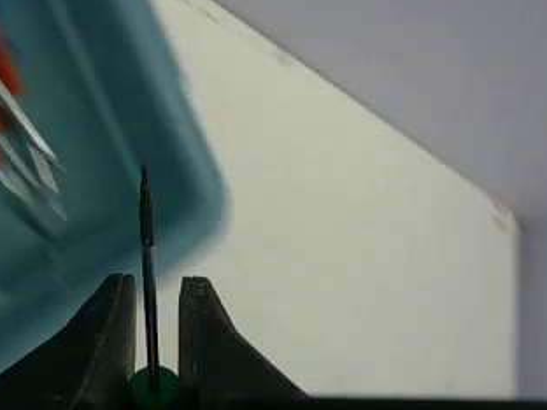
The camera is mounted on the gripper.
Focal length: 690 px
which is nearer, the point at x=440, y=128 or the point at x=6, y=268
the point at x=6, y=268
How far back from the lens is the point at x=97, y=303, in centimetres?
about 11.9 centimeters
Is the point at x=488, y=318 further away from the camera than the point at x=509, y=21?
yes
